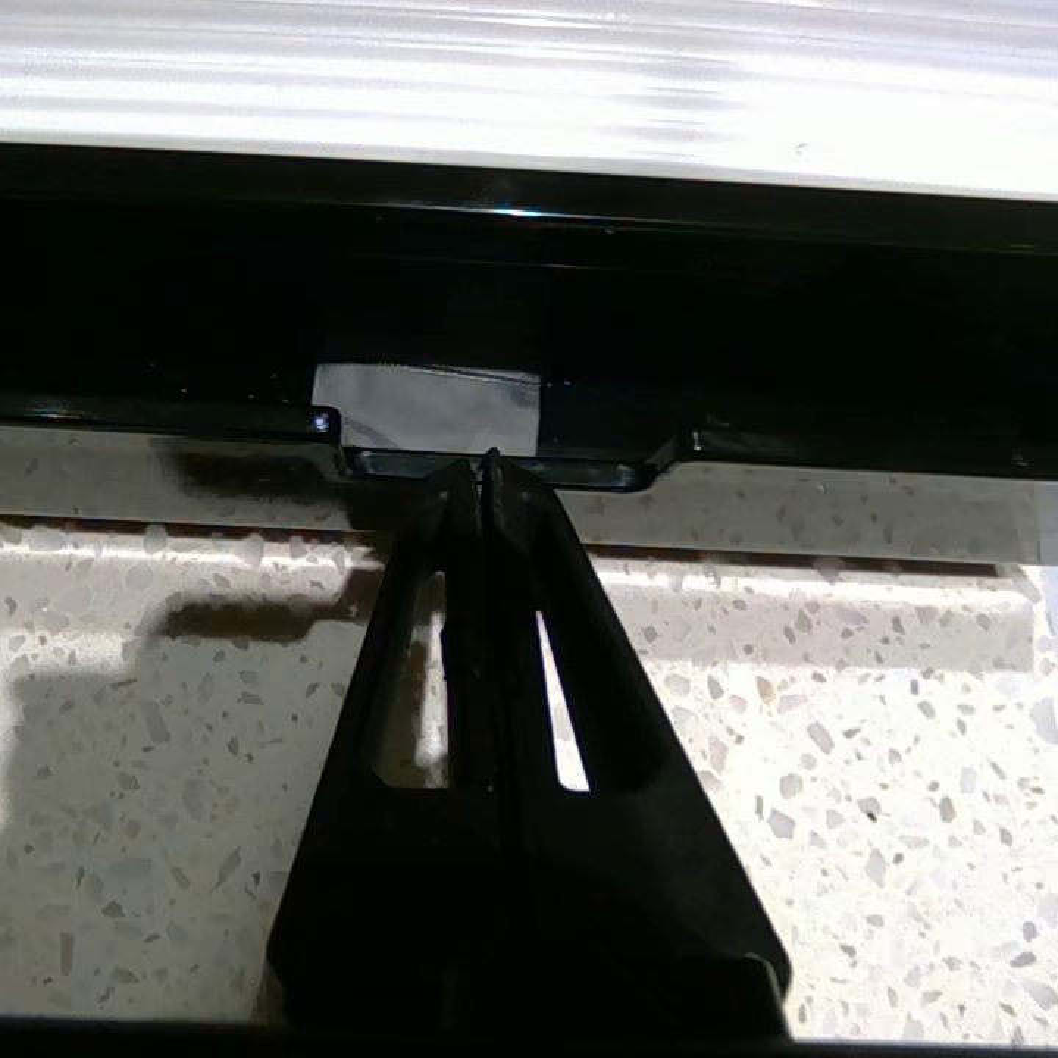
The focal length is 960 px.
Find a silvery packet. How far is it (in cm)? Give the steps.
Location: (422, 407)
Opposite edges: (319, 404), (539, 413)
Size in the image = sqrt((539 - 319)^2 + (413 - 404)^2) = 220 px
Real size: about 3.7 cm
Distance from the camera = focal length * real size / size in the image = 960 * 3.7 / 220 = 16.1 cm
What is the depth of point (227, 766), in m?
0.161
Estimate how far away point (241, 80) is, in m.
0.119
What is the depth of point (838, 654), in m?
0.171
